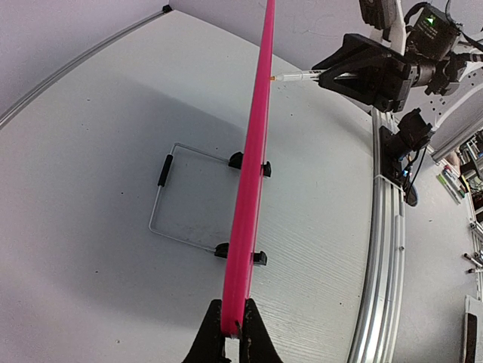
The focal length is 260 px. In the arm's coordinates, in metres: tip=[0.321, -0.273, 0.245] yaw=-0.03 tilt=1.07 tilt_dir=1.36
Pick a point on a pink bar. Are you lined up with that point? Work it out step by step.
Pink bar: at (237, 276)
Spot straight below the gripper: (177, 321)
Offset right in the picture: about -0.010 m (measured parallel to the ground, though from here the point appears right of the landing spot)
Offset up in the picture: about 0.006 m
Picture right, in the arm's axes = (cos(yaw), sin(yaw)) = (cos(-0.03), sin(-0.03)) = (1.000, -0.030)
Picture up, in the arm's axes = (-sin(yaw), cos(yaw)) = (0.030, 1.000)
Move = offset right * picture right + offset up * picture up = -0.010 * (1.000, -0.030) + 0.006 * (0.030, 1.000) = (-0.010, 0.006) m
Goal = tip + move = (0.321, -0.273) + (-0.010, 0.006) = (0.311, -0.267) m
Length of the move = sqrt((-0.010)^2 + 0.006^2) = 0.012 m
Lined up (within 0.02 m)? 0.012 < 0.02, so yes
